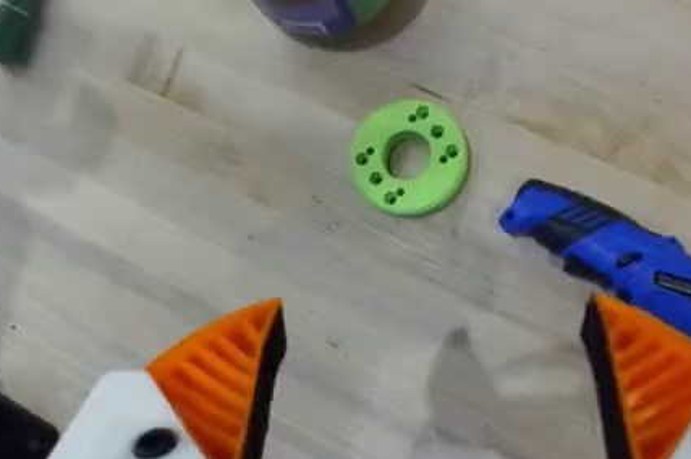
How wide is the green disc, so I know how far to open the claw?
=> Maybe 9.1 cm.
